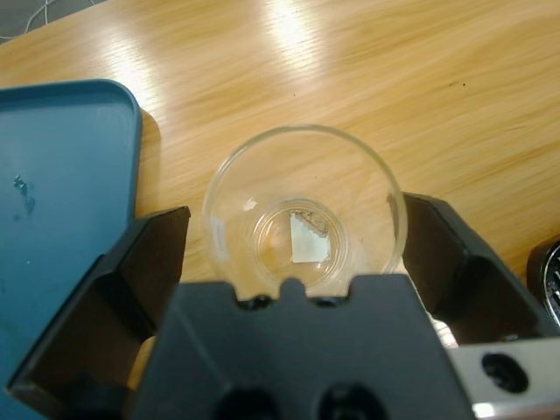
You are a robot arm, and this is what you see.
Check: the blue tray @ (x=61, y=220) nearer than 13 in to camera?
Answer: yes
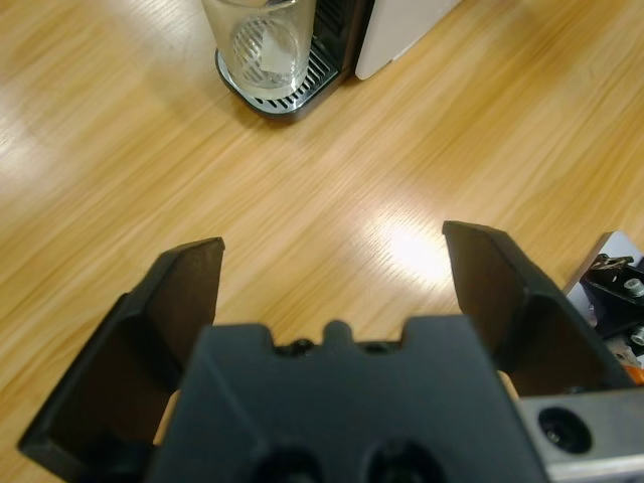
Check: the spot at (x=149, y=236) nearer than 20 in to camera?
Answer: yes
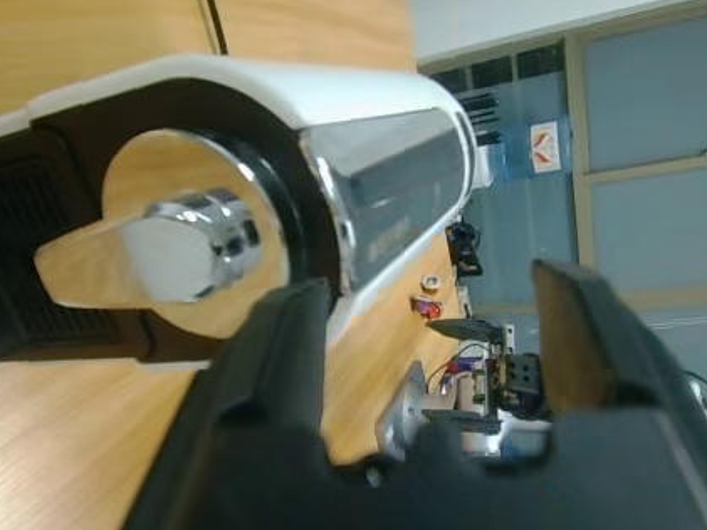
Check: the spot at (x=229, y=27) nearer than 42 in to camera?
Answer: yes
